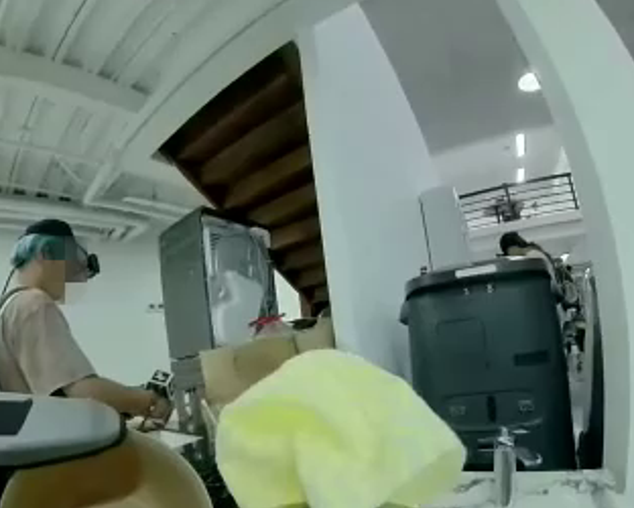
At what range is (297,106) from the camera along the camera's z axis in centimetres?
205.6

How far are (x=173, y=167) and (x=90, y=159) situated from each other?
76.4cm

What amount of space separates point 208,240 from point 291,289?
1676 mm

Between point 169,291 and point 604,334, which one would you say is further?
point 169,291

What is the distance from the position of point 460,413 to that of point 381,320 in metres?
0.499

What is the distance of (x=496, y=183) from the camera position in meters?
5.671

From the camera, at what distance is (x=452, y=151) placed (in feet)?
17.904

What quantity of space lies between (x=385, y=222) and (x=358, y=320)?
0.652m

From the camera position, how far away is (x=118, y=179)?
8.452ft

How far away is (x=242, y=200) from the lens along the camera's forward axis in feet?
8.526

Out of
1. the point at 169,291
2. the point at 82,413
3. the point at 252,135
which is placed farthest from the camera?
the point at 252,135

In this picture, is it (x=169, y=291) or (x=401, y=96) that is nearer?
(x=169, y=291)

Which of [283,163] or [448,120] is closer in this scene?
[283,163]

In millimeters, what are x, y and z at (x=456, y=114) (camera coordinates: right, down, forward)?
(2231, -2441, 4953)

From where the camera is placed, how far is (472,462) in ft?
2.577

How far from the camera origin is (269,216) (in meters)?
2.696

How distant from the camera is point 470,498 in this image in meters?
0.434

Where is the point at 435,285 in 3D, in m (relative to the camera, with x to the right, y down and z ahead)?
(0.398, 0.093, 0.992)

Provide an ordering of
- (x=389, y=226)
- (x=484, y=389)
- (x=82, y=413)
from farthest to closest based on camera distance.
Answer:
(x=389, y=226) → (x=484, y=389) → (x=82, y=413)

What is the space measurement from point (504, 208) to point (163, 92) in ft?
19.429

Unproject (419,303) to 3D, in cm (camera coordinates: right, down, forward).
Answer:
(36.4, 16.6, 104.8)

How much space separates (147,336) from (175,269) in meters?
1.705

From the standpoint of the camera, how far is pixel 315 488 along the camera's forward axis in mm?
76
